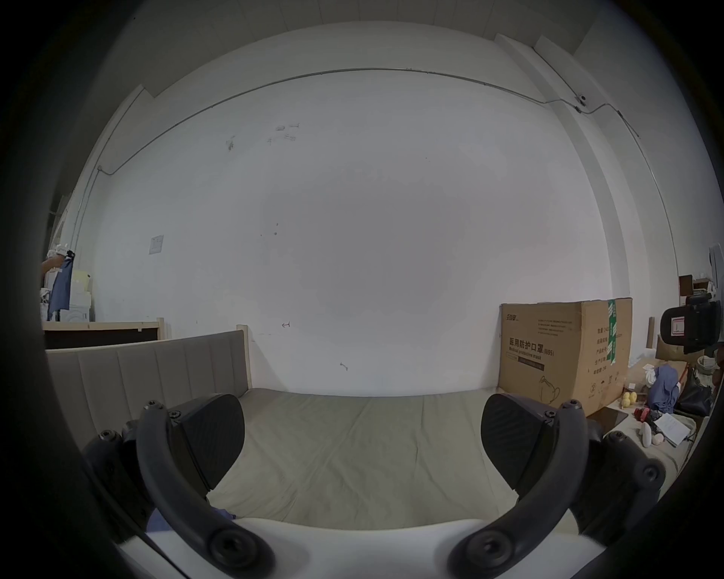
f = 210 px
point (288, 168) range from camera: 122.9 cm.
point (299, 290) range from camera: 116.0 cm.
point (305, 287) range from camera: 116.0 cm.
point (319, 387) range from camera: 111.0 cm.
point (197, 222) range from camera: 124.0 cm.
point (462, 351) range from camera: 108.8 cm.
